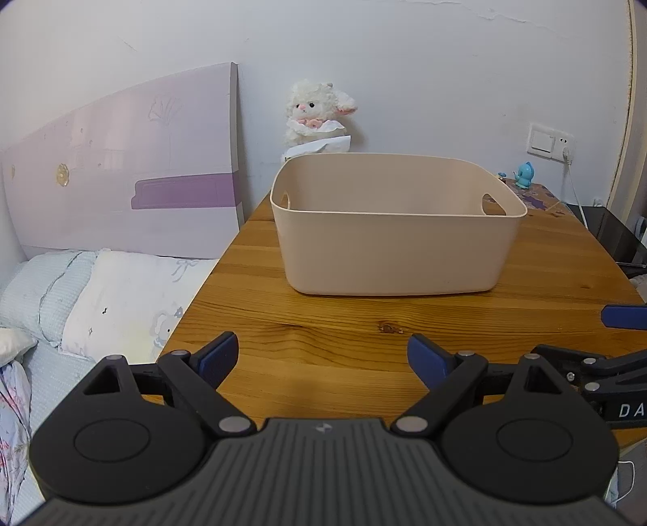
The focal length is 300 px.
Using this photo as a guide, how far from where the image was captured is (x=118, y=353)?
649 millimetres

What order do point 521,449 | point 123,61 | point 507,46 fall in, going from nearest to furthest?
1. point 521,449
2. point 507,46
3. point 123,61

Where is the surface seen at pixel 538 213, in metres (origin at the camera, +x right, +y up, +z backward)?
(0.478, 0.114, -0.548)

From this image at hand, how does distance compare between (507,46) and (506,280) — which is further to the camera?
(507,46)

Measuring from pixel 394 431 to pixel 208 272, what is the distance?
32.54 inches

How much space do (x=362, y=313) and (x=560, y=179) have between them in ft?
2.648

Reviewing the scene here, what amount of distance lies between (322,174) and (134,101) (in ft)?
2.224

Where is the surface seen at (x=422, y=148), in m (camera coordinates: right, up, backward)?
(0.255, 0.301, -0.717)

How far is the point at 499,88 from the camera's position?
578mm

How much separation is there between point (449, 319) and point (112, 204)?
101.2cm

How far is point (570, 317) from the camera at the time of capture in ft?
0.994

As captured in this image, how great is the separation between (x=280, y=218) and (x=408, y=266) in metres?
0.142

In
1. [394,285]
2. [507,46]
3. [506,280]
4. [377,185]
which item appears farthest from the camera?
[507,46]

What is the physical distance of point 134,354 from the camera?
0.643 meters

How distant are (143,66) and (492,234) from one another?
96.9cm

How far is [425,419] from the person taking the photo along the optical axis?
2.43 inches

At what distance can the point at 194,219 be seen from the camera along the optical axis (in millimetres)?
792

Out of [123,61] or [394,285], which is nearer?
[394,285]

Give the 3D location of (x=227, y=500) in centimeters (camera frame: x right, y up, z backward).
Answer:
(-1.6, -4.0, -3.7)

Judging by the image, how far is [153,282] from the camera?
78.9 centimetres

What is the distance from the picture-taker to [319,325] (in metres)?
0.324

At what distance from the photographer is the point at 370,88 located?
2.121 feet

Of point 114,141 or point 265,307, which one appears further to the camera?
point 114,141
